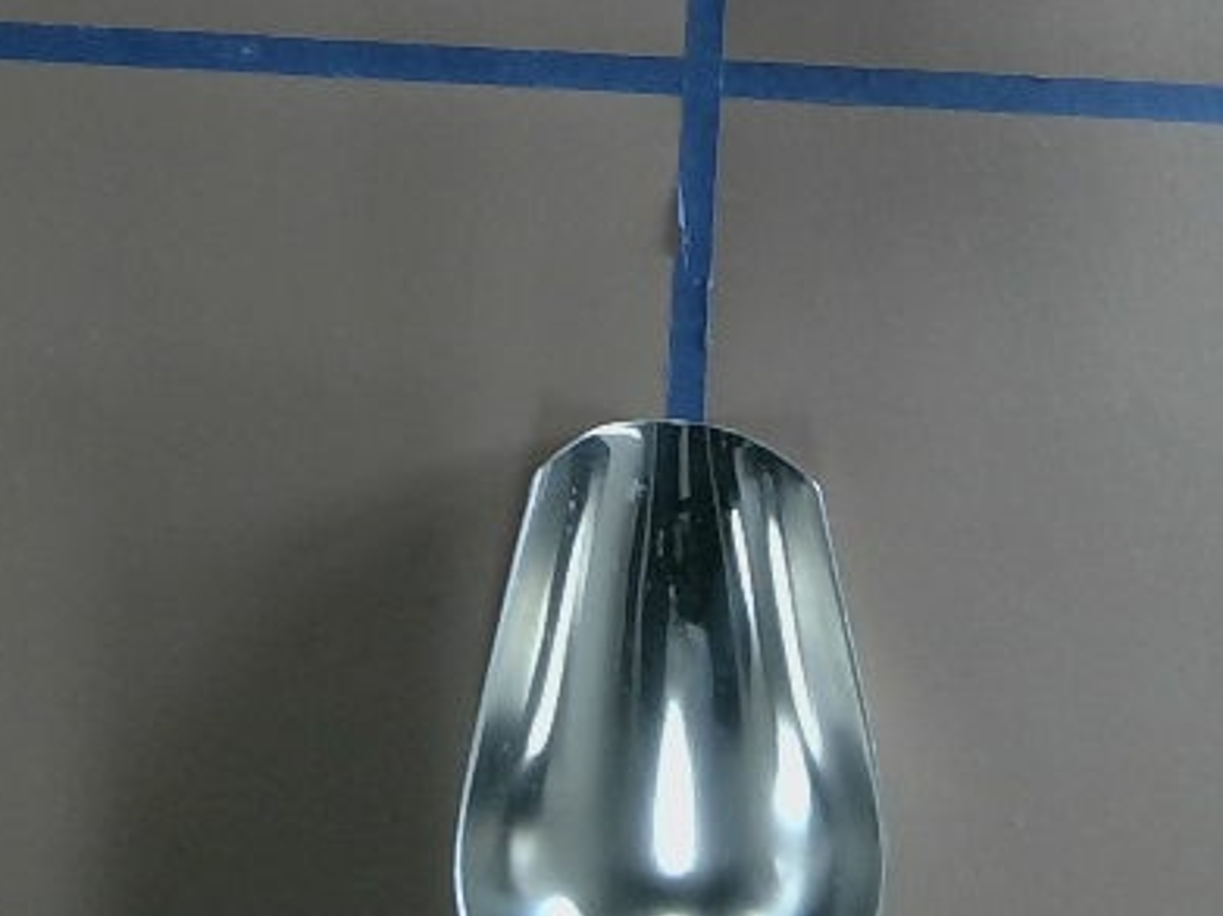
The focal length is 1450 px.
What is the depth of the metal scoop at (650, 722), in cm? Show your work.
True size ≈ 9.0 cm
Endpoints: (480, 722), (864, 722)
Size in the image = 864 − 480 = 384 px
Depth = focal length × true size / size in the image = 1450 × 9.0 / 384 = 34.0 cm
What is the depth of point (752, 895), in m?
0.334
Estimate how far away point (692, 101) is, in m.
0.375
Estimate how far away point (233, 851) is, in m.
0.362
